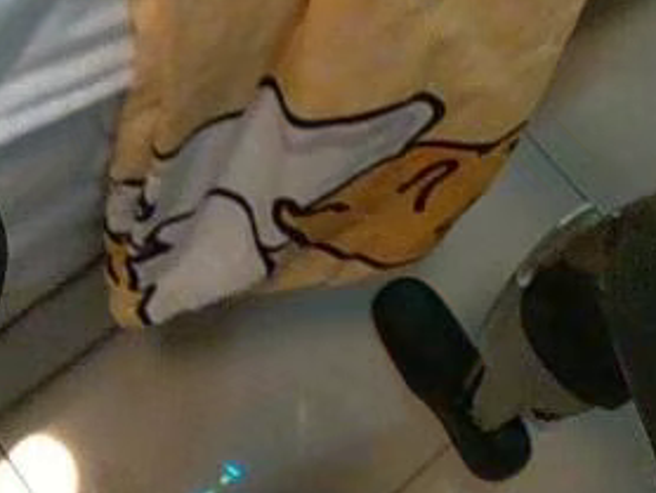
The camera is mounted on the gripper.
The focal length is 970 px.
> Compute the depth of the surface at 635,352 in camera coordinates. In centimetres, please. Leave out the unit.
10.1
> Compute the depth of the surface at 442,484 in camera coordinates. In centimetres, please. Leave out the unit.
84.0
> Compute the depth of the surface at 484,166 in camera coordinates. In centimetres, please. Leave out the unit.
48.1
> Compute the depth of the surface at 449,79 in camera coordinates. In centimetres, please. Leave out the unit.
40.4
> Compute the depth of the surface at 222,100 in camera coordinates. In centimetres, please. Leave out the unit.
36.5
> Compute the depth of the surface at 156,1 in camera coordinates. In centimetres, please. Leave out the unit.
29.5
